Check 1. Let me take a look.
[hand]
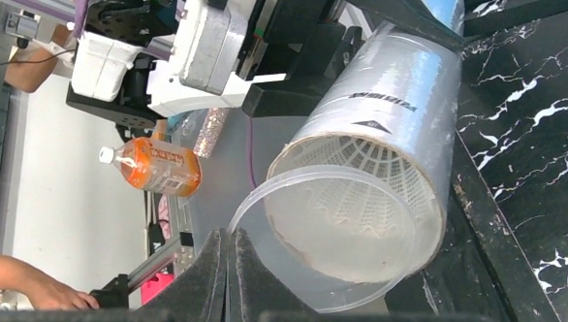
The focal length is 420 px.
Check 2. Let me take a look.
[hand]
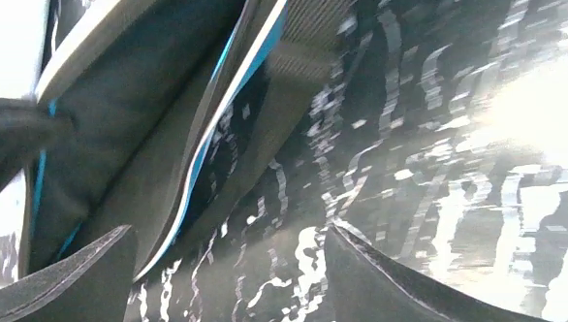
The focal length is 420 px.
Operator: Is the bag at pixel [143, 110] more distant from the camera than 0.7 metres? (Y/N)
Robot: N
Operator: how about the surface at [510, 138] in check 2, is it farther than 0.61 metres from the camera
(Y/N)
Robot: N
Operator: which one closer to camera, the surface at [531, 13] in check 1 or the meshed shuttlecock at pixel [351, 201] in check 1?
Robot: meshed shuttlecock at pixel [351, 201] in check 1
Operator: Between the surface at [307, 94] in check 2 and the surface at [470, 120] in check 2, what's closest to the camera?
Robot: surface at [470, 120] in check 2
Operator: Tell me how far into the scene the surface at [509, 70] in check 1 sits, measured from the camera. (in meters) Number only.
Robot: 0.460
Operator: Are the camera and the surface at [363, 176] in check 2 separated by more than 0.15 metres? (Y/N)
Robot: Y
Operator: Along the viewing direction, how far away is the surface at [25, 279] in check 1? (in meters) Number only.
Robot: 0.818
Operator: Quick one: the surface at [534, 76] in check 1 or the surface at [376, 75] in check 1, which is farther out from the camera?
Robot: surface at [534, 76] in check 1
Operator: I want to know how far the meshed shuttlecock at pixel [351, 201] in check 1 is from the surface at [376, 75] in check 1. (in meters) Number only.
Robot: 0.074
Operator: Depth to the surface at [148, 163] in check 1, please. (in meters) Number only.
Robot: 0.767
